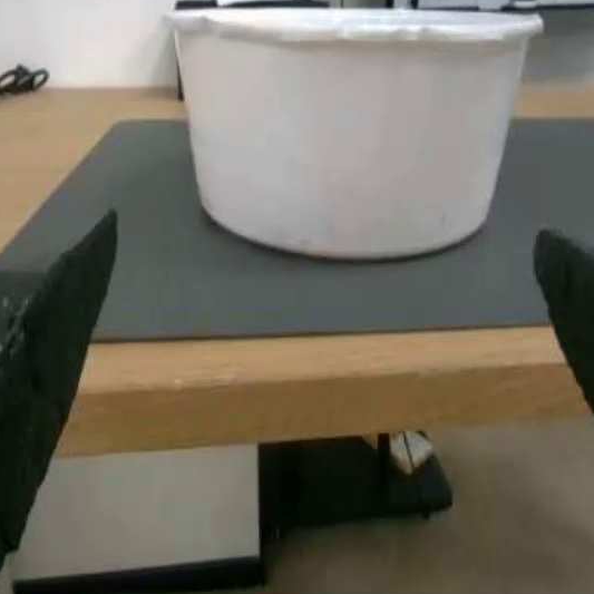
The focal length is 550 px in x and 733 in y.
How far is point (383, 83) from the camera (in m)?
0.26
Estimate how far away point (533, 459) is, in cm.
145.6
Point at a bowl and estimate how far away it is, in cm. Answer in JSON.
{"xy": [353, 126], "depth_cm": 26.8}
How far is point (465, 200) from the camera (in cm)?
31.2
